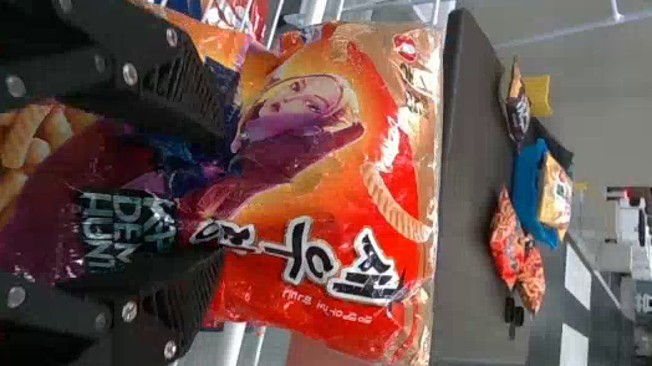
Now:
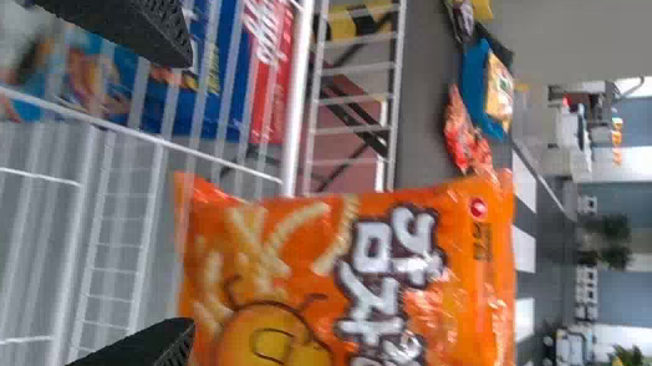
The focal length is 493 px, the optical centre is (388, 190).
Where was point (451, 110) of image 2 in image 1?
[499, 218]
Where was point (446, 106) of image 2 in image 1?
[493, 214]
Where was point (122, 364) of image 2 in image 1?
on the gripper
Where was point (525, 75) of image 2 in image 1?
[585, 174]
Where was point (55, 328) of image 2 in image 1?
out of view
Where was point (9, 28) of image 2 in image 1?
out of view
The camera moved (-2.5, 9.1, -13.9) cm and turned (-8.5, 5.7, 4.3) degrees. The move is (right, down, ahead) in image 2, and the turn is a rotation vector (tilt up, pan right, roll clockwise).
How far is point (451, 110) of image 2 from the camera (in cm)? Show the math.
In image 1: (499, 218)
Lens distortion: small
With the camera's turn undone = (499, 218) rotated by (8.5, -5.7, -4.3) degrees = (448, 138)
Disparity in y = 138 - 110 = 28 px
Pixels from centre = 138 - 190 = -52 px
Depth = (focal length * move down - pixels from centre * move ahead) / disparity = (493 * 9.1 - (-52) * (-13.9)) / 28 = (4486.3 - 722.8) / 28 = 3763.5 / 28 = 134.4 cm
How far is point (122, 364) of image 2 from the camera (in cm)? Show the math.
In image 1: it moves with the camera, so can't triangulate
Depth ~ 12.2 cm
